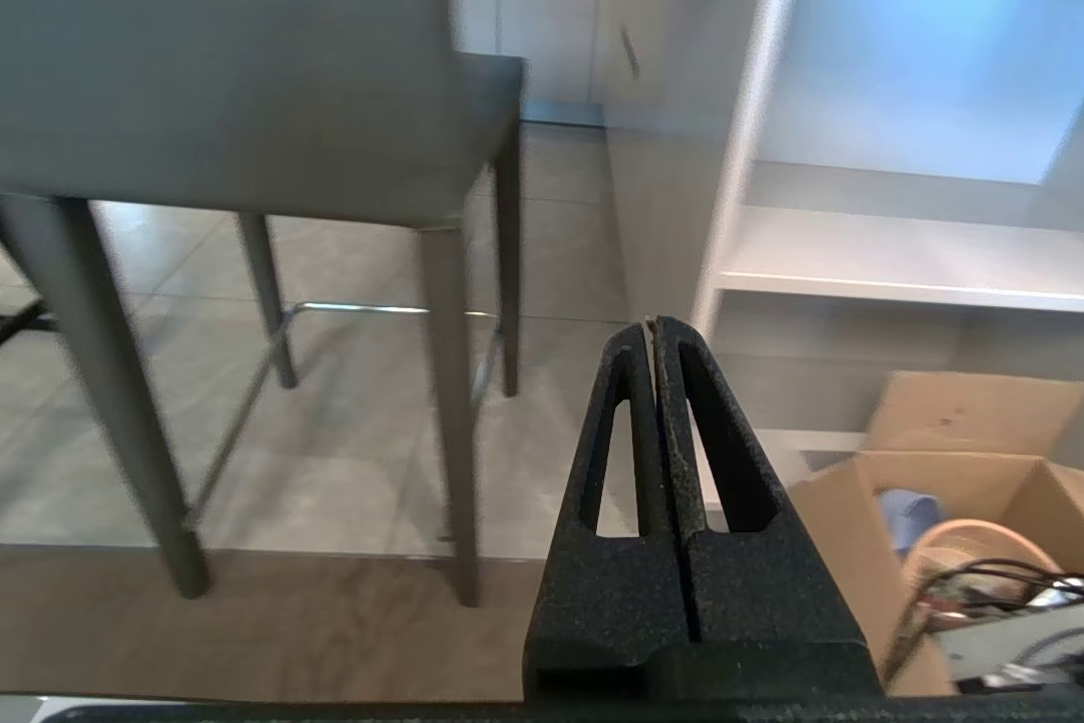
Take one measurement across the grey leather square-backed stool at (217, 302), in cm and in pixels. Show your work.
Physical size ≈ 61.2 cm
Endpoints: (45, 302), (519, 302)
Size in the image = 519 - 45 = 474 px
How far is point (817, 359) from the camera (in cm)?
116.8
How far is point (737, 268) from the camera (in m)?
0.66
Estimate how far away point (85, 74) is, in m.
0.47
